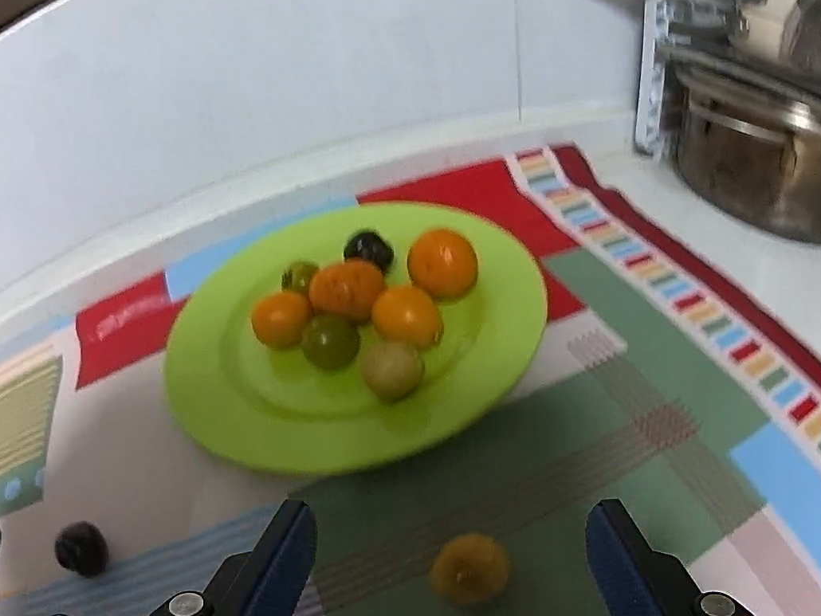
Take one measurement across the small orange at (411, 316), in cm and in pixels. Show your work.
Actual size ≈ 3.7 cm
Opposite edges: (373, 304), (443, 326)
Apparent size = √((443 - 373)² + (326 - 304)²) = 73 px
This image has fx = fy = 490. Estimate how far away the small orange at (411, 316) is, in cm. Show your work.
Distance = focal length · actual size / apparent size = 490 · 3.7 / 73 = 24.8 cm
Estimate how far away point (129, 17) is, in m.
0.203
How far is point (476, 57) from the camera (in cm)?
33.2
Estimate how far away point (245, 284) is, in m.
0.299
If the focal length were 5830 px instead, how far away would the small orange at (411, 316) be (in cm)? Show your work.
Distance = focal length · actual size / apparent size = 5830 · 3.7 / 73 = 295.5 cm
